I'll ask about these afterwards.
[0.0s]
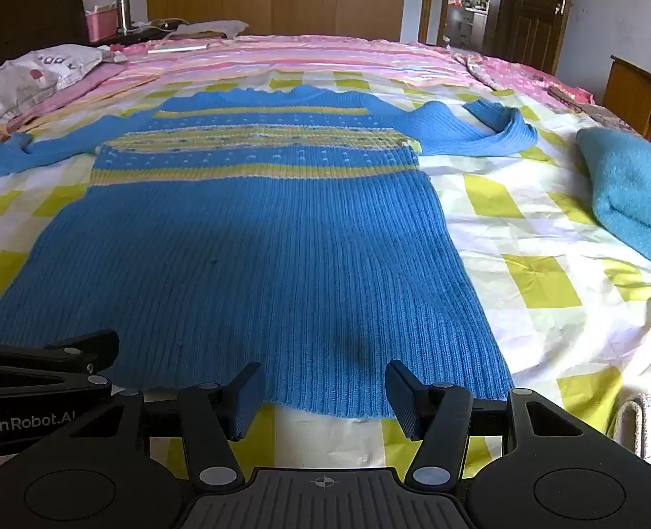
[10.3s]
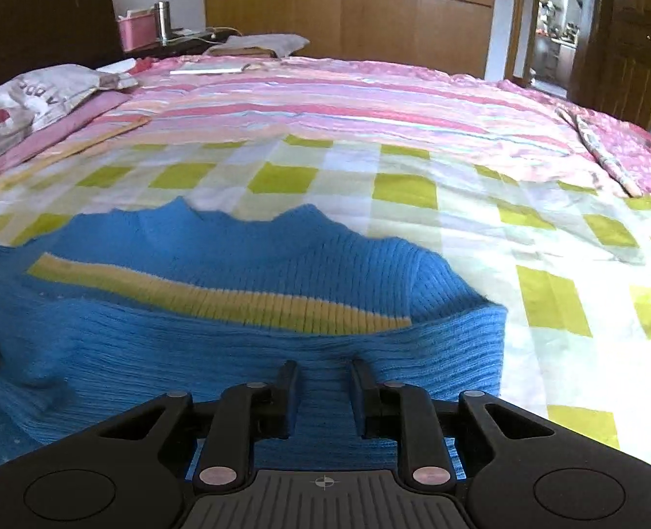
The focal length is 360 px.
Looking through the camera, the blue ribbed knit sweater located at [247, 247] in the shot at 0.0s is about 24.1 centimetres away.
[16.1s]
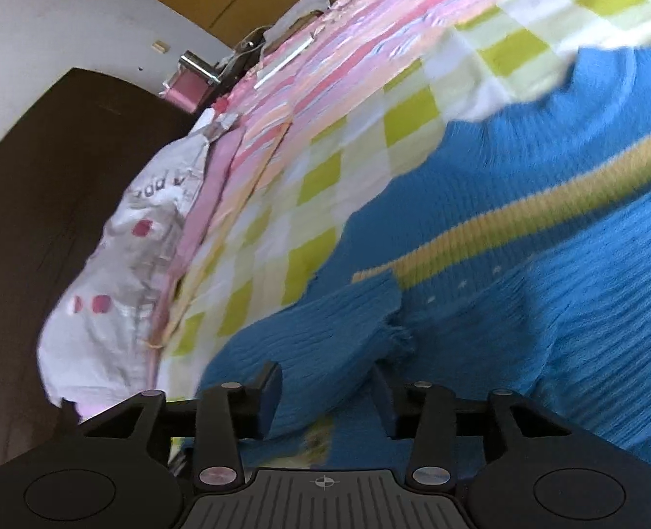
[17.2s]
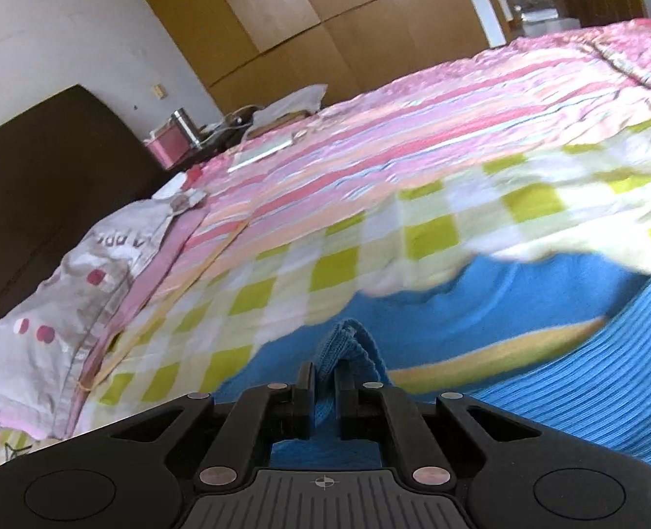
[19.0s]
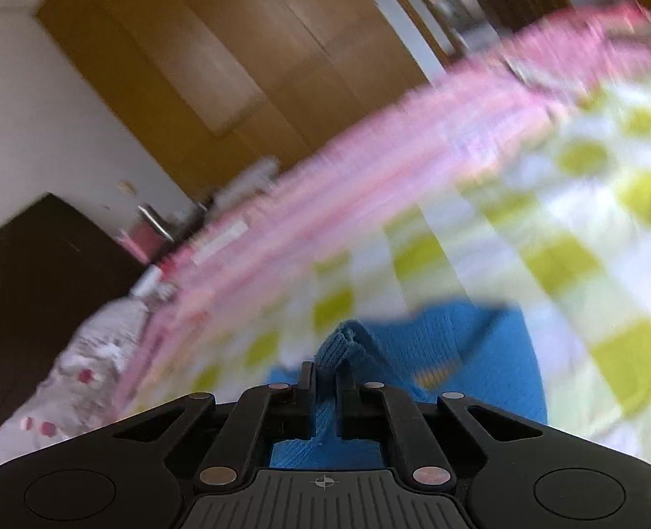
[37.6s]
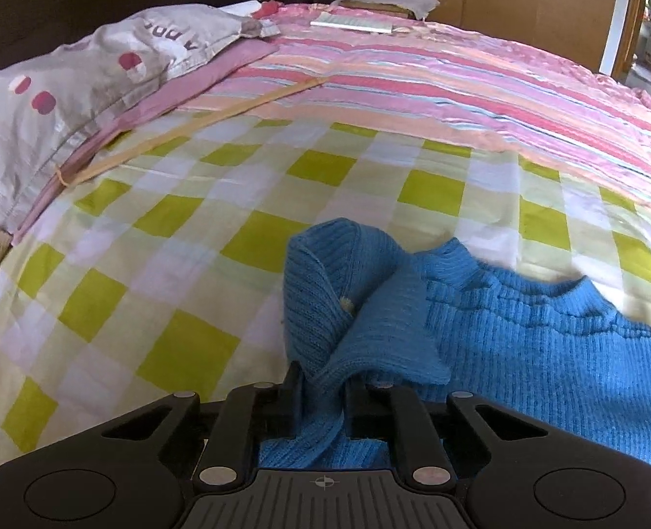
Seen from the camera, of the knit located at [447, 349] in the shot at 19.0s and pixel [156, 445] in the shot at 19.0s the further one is the knit located at [447, 349] in the shot at 19.0s.
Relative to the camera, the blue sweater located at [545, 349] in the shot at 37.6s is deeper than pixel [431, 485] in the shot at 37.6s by 14.8 centimetres.
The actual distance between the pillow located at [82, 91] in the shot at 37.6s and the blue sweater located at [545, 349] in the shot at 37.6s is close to 59.2 centimetres.
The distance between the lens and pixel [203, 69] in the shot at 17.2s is 196.9 centimetres.
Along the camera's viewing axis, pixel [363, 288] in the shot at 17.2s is 34.5 centimetres out.
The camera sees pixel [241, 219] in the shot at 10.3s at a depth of 27.3 centimetres.
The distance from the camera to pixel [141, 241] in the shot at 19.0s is 146.9 centimetres.
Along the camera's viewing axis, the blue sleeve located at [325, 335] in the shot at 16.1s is 18.0 centimetres out.
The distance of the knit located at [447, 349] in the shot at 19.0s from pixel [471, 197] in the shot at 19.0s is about 22.6 centimetres.
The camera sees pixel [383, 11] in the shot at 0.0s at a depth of 191.3 centimetres.
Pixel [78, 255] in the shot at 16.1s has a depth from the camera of 80.6 centimetres.
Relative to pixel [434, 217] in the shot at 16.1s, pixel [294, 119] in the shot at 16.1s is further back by 37.2 centimetres.
